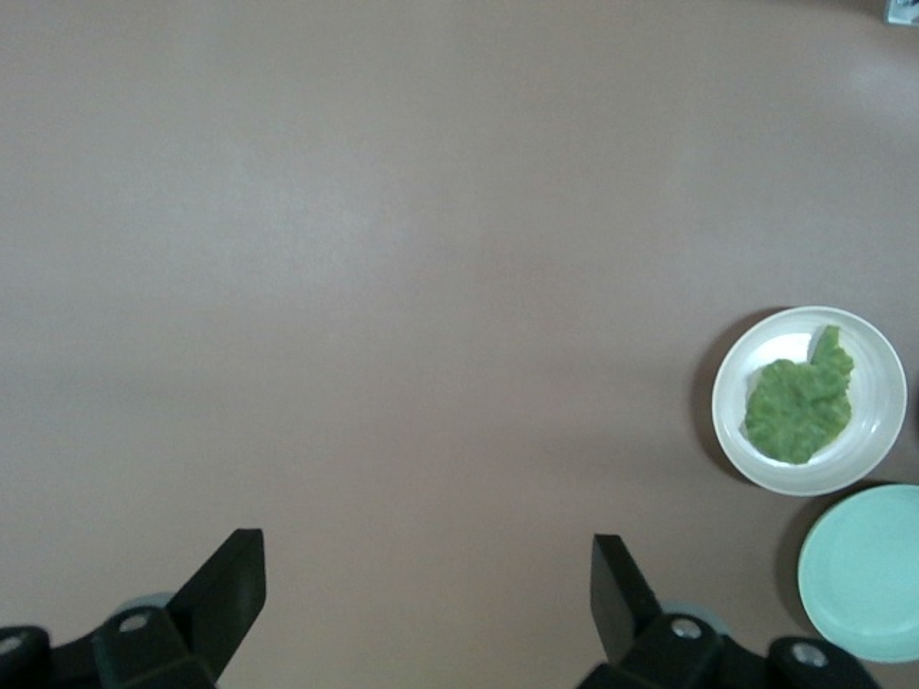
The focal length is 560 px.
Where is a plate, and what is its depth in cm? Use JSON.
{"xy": [783, 336], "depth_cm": 57.7}
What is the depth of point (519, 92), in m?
0.569
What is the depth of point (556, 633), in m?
0.631
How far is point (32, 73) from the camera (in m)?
0.582
